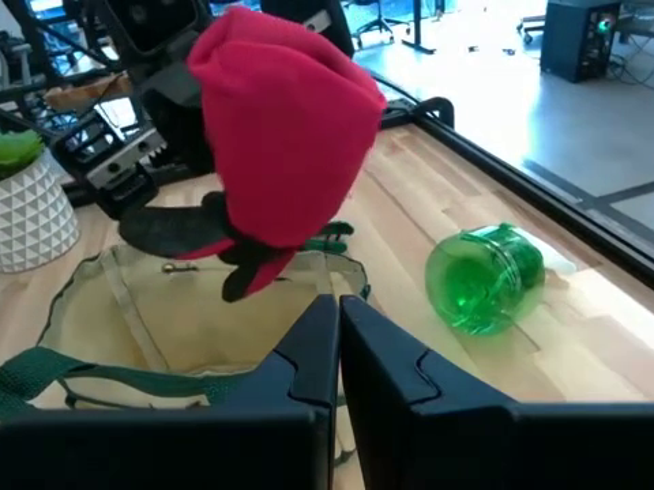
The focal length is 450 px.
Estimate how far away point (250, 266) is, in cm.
23.0
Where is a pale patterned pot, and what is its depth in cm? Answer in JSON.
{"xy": [12, 215], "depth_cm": 55.8}
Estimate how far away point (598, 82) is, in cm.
304.8
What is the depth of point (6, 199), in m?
0.55
